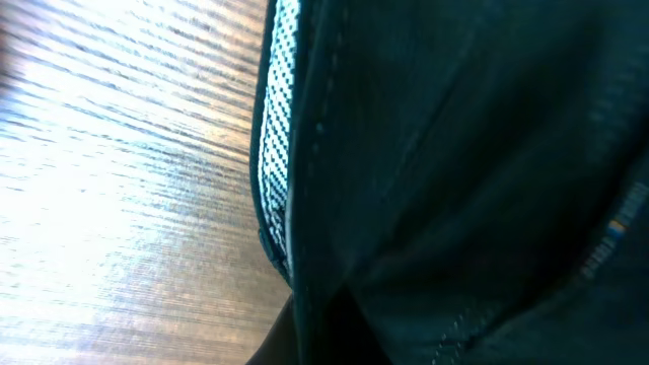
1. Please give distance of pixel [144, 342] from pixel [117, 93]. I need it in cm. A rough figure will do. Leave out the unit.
9
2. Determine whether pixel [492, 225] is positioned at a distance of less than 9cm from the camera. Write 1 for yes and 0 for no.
0
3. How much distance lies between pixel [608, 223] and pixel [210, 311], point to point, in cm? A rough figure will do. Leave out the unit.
15
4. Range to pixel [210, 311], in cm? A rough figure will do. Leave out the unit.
12
